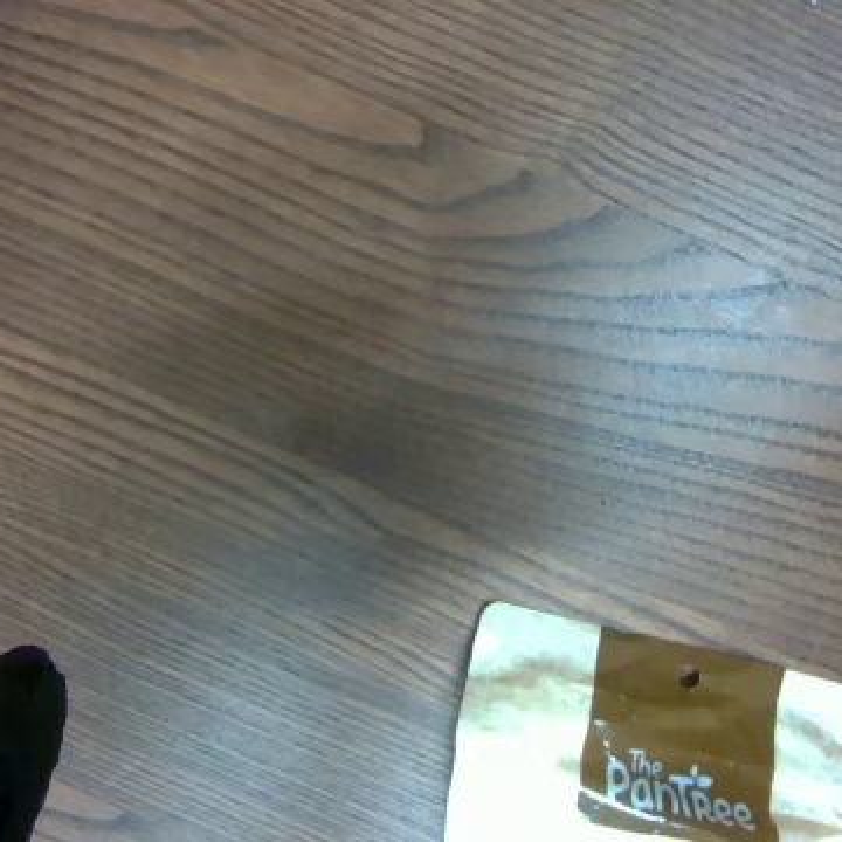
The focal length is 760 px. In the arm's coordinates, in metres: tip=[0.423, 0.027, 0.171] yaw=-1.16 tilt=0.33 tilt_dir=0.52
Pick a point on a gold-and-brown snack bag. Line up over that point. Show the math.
Gold-and-brown snack bag: pixel (681, 737)
Spot straight below the gripper: (467, 455)
Error right in the image ≈ 0.081 m
Error up in the image ≈ -0.105 m
Image right, in the arm's axes = (cos(yaw), sin(yaw)) = (cos(-1.16), sin(-1.16)) = (0.399, -0.917)
Image up, in the arm's axes = (-sin(yaw), cos(yaw)) = (0.917, 0.399)
Move = error right × image right + error up × image up = 0.081 × (0.399, -0.917) + (-0.105) × (0.917, 0.399) = (-0.064, -0.116) m
Goal = tip + move = (0.423, 0.027) + (-0.064, -0.116) = (0.359, -0.089) m
Distance to move = √((-0.064)² + (-0.116)²) = 0.132 m
Already lined up (within 0.02 m)? 0.132 ≥ 0.02, so no
